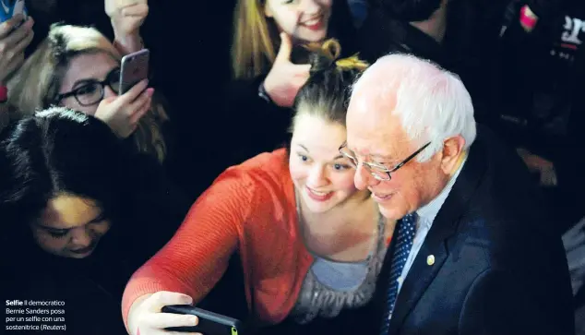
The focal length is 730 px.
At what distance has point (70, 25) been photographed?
2.11 meters

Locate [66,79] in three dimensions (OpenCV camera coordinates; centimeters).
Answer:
(-65, -25, 211)

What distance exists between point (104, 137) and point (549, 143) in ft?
4.33

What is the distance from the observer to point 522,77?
220 cm

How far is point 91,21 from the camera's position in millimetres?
2111

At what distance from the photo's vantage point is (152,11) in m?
2.12

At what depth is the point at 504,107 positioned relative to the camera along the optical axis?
2193mm

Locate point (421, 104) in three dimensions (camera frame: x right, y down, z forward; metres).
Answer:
(0.34, -0.17, 1.95)

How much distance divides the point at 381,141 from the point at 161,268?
0.74 m

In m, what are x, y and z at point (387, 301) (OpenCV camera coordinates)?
(0.29, 0.41, 2.26)

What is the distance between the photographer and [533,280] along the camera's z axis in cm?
200

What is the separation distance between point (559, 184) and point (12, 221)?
1.63 meters

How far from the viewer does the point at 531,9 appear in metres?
2.15

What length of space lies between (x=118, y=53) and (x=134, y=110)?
0.56 ft

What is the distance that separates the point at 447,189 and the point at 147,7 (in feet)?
3.31

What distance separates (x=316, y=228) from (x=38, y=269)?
2.77ft

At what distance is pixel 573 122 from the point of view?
86.2 inches

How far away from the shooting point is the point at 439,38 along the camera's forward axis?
2.16 m
